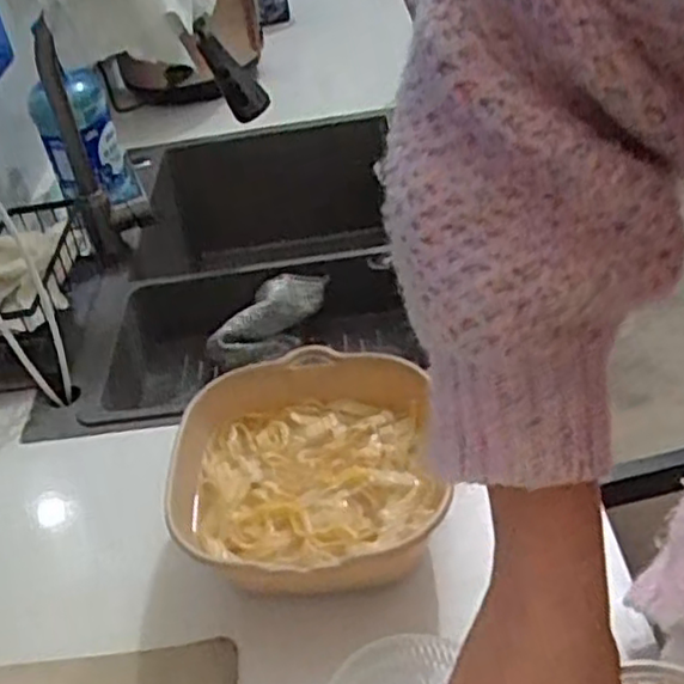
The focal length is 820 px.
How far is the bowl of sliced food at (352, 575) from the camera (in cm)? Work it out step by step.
Edge pixels: (164, 493), (453, 491)
Physical size ≈ 22.7 cm
Size in pixels = √((453 − 164)² + (493 − 491)²) = 289 px
Distance = focal length × physical size ÷ size in pixels = 820 × 22.7 ÷ 289 = 64.4 cm
